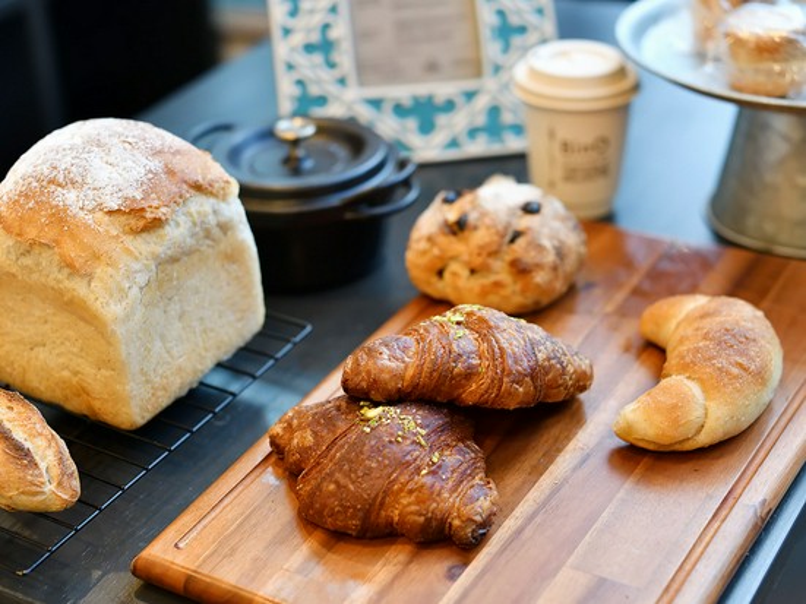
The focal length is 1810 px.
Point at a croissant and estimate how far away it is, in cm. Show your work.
Position in the image: (467, 363)
Opposite edges: (344, 366), (590, 363)
Apparent size = √((590 - 344)² + (366 - 363)²) = 246 px
True size ≈ 14.0 cm
Distance from the camera = focal length · true size / apparent size = 1810 · 14.0 / 246 = 103.0 cm
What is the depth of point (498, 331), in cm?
104.6
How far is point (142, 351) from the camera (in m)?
1.065
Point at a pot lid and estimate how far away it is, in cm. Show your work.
Position in the image: (303, 157)
Opposite edges: (217, 160), (394, 154)
Apparent size = √((394 - 217)² + (160 - 154)²) = 177 px
True size ≈ 11.9 cm
Distance from the camera = focal length · true size / apparent size = 1810 · 11.9 / 177 = 121.7 cm
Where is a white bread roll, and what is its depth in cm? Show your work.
Position in the image: (704, 373)
Opposite edges: (650, 448), (751, 304)
Apparent size = √((751 - 650)² + (448 - 304)²) = 176 px
True size ≈ 10.2 cm
Distance from the camera = focal length · true size / apparent size = 1810 · 10.2 / 176 = 104.9 cm
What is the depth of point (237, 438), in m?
1.100
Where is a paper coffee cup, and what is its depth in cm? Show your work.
Position in the image: (575, 120)
Opposite edges: (569, 40), (584, 218)
Apparent size = √((584 - 569)² + (218 - 40)²) = 179 px
True size ≈ 12.7 cm
Distance from the camera = focal length · true size / apparent size = 1810 · 12.7 / 179 = 128.4 cm
